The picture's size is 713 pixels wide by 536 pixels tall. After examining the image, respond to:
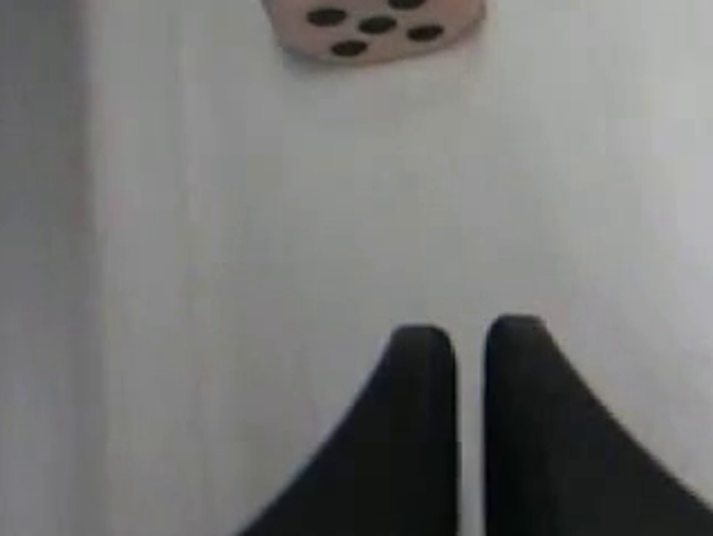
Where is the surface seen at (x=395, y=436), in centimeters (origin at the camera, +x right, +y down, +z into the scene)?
(0.3, 1.4, 9.2)

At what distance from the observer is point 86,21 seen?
0.606ft

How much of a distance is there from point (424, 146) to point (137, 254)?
0.048 meters

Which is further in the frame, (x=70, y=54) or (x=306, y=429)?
(x=70, y=54)

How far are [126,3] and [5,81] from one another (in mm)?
24

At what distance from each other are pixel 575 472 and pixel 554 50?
0.300 feet

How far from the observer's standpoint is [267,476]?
0.529 ft

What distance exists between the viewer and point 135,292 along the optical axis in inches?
6.79

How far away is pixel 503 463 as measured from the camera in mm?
99

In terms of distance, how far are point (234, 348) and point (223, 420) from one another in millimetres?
10

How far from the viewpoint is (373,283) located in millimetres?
162

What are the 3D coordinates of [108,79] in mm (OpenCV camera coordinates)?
(-40, -31, 181)

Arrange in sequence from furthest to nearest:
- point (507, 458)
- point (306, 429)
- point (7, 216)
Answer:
point (7, 216)
point (306, 429)
point (507, 458)

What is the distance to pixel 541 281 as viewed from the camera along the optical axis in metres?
0.155

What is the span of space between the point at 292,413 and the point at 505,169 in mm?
47

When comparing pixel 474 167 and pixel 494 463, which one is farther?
pixel 474 167

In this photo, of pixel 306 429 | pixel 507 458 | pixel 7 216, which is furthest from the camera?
pixel 7 216

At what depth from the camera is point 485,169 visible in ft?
0.528

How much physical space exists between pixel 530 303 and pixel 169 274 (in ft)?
0.182

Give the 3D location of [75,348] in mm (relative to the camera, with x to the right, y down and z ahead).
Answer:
(-42, 12, 173)

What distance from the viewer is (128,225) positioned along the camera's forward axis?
175 millimetres

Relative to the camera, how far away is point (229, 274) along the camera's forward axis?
16.9 centimetres

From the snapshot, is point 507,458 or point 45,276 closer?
point 507,458
